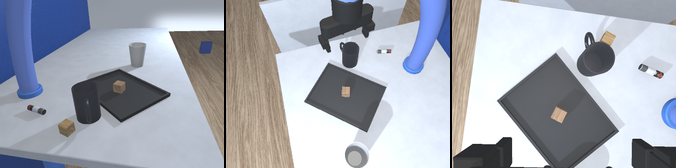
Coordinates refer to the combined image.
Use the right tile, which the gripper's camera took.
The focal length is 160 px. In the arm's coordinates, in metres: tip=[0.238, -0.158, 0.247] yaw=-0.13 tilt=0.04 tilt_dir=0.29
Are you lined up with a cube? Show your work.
Cube: pixel (559, 114)
Going straight down, the gripper lands at: (559, 107)
Gap right in the image ≈ -0.002 m
Gap up in the image ≈ -0.015 m
Image right, in the arm's axes = (cos(yaw), sin(yaw)) = (cos(-0.13), sin(-0.13)) = (0.992, -0.130)
Image up, in the arm's axes = (-sin(yaw), cos(yaw)) = (0.130, 0.992)
Move = gap right × image right + gap up × image up = -0.002 × (0.992, -0.130) + (-0.015) × (0.130, 0.992) = (-0.004, -0.015) m
Target = tip + move = (0.238, -0.158) + (-0.004, -0.015) = (0.234, -0.173) m
Distance to move = √((-0.004)² + (-0.015)²) = 0.016 m
Lined up (within 0.02 m)? 0.016 < 0.02, so yes
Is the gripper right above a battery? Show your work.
Battery: pixel (651, 71)
Going straight down, the gripper lands at: (559, 107)
Gap right in the image ≈ 0.253 m
Gap up in the image ≈ 0.101 m
Image right, in the arm's axes = (cos(yaw), sin(yaw)) = (cos(-0.13), sin(-0.13)) = (0.992, -0.130)
Image up, in the arm's axes = (-sin(yaw), cos(yaw)) = (0.130, 0.992)
Move = gap right × image right + gap up × image up = 0.253 × (0.992, -0.130) + 0.101 × (0.130, 0.992) = (0.264, 0.067) m
Target = tip + move = (0.238, -0.158) + (0.264, 0.067) = (0.502, -0.091) m
Distance to move = √(0.264² + 0.067²) = 0.272 m
Lined up (within 0.02 m)? 0.272 ≥ 0.02, so no
